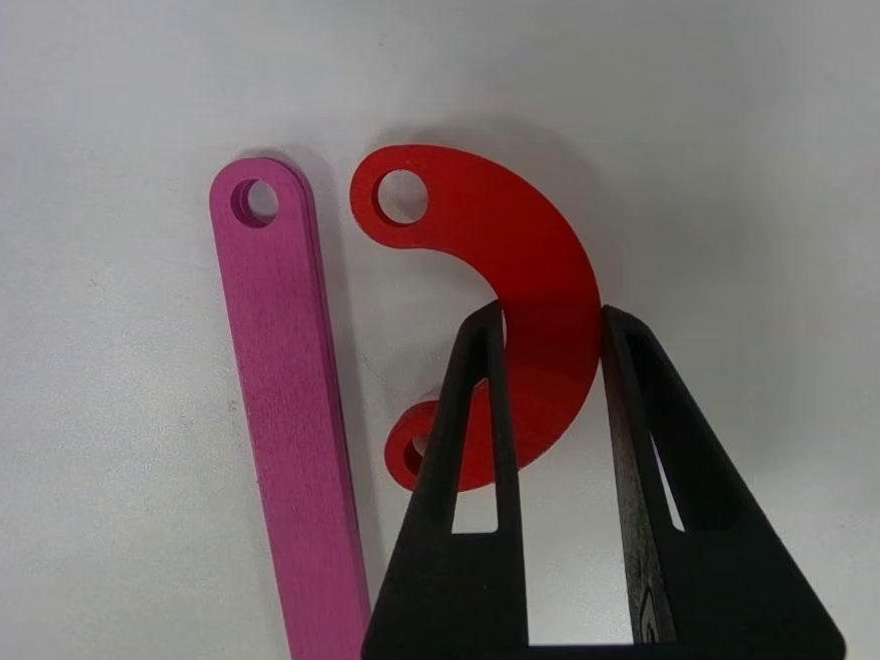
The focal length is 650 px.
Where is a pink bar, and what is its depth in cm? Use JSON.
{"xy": [284, 401], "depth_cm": 13.3}
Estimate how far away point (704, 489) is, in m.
0.088
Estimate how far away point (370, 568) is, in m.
0.149
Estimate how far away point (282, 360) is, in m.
0.131
